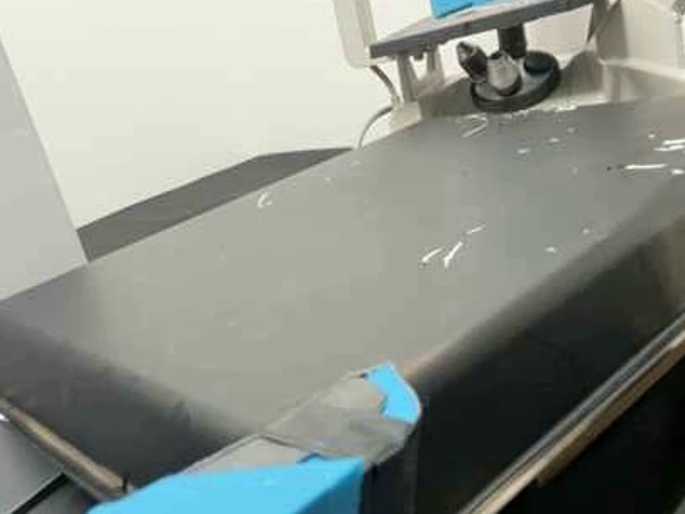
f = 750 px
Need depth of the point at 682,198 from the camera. It's 0.275 m away.
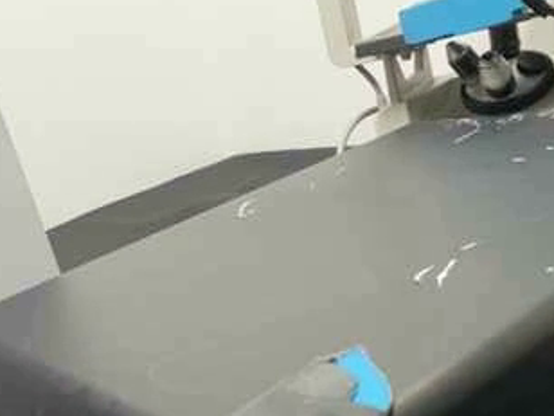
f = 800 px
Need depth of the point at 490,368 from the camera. It's 0.200 m away.
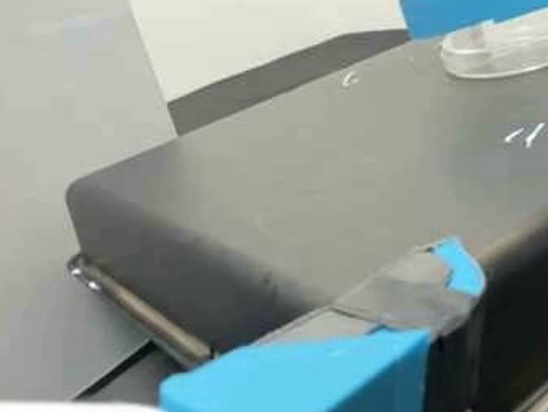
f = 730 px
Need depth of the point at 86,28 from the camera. It's 0.462 m away.
